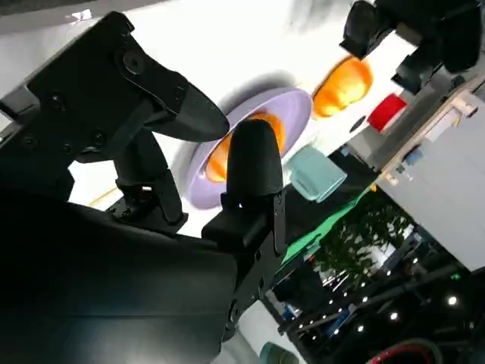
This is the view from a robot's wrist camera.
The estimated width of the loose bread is 2 inches.
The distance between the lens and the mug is 22 inches.
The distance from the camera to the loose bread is 15 inches.
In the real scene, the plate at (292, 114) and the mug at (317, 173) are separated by 8 inches, point to point.
